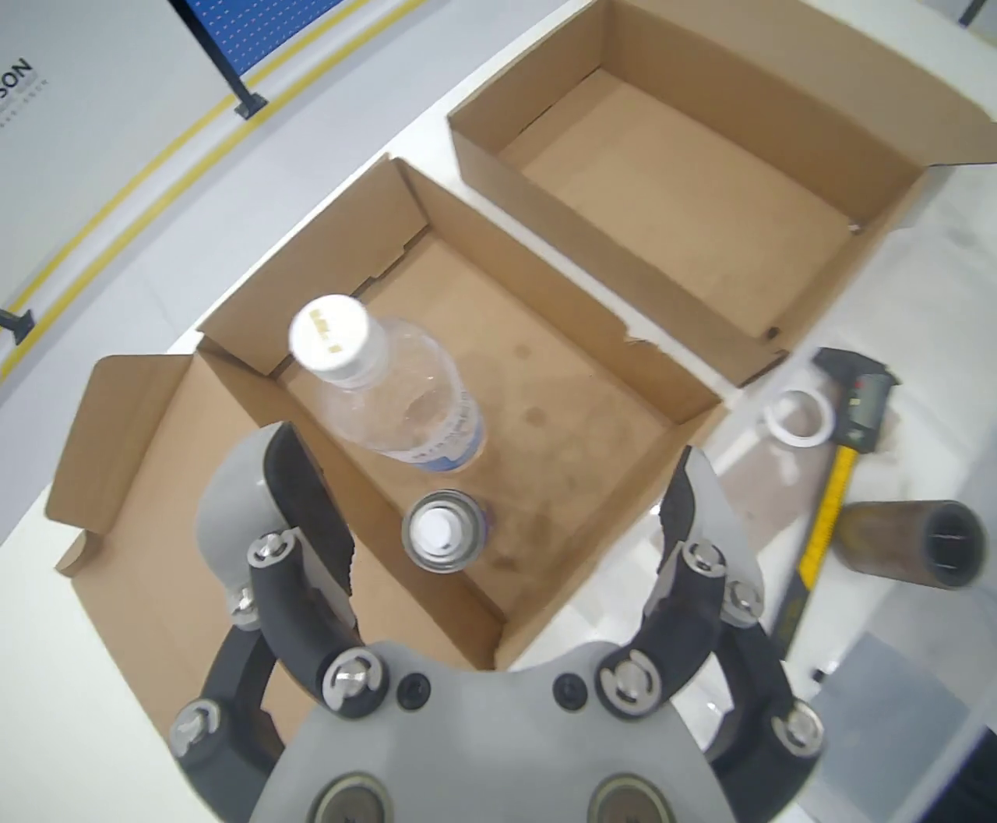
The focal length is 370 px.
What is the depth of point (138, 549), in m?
0.305
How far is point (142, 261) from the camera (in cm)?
152.3
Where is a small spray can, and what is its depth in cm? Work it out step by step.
Pixel: (442, 532)
Opposite edges: (411, 558), (480, 505)
Size in the image = √((480 − 411)² + (558 − 505)²) = 87 px
Actual size ≈ 4.5 cm
Distance from the camera = focal length × actual size ÷ size in the image = 370 × 4.5 ÷ 87 = 19.1 cm
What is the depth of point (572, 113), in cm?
36.3
